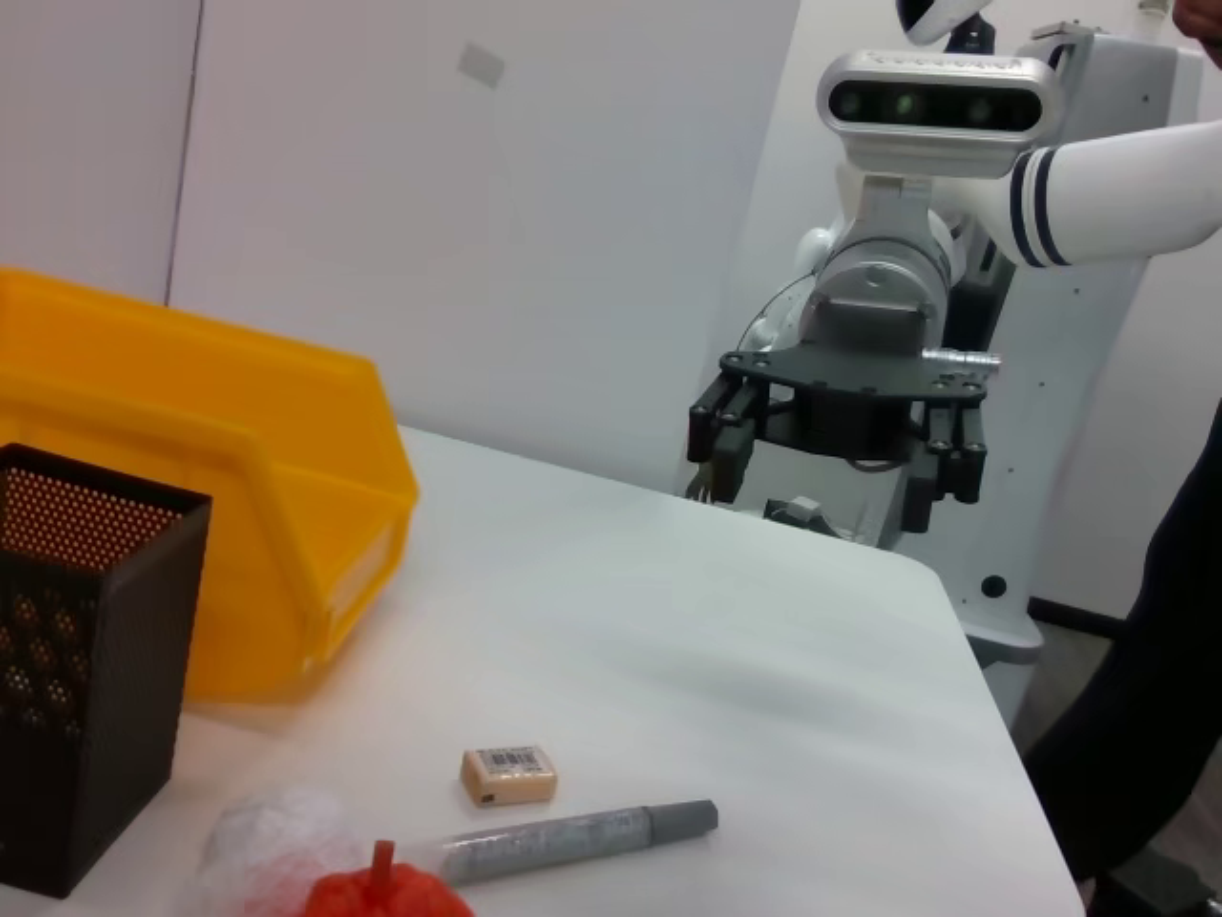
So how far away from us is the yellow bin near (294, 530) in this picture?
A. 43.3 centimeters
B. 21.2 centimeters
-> A
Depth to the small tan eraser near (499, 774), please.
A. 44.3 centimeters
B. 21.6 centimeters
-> A
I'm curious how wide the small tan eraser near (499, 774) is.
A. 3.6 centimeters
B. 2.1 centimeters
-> B
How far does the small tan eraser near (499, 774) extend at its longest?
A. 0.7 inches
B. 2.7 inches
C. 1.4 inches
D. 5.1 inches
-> C
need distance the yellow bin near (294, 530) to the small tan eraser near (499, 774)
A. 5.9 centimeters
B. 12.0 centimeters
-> B
